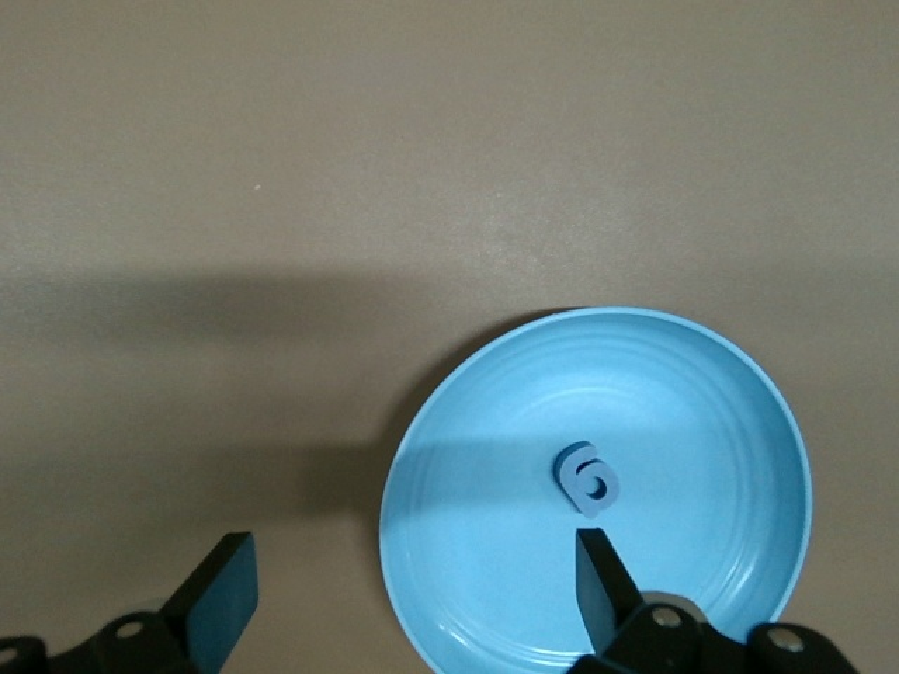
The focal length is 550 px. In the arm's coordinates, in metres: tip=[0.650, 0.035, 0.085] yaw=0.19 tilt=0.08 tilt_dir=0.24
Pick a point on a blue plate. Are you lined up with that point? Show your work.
Blue plate: at (707, 523)
Spot straight below the gripper: (413, 460)
Error right in the picture: about 0.143 m
Error up in the picture: about -0.044 m
Picture right, in the arm's axes = (cos(yaw), sin(yaw)) = (cos(0.19), sin(0.19)) = (0.982, 0.189)
Picture up, in the arm's axes = (-sin(yaw), cos(yaw)) = (-0.189, 0.982)
Move = error right * picture right + error up * picture up = 0.143 * (0.982, 0.189) + (-0.044) * (-0.189, 0.982) = (0.149, -0.016) m
New position = tip + move = (0.650, 0.035) + (0.149, -0.016) = (0.799, 0.019) m
Length of the move = sqrt(0.149^2 + (-0.016)^2) = 0.150 m
Lined up (within 0.02 m)? 0.150 >= 0.02, so no
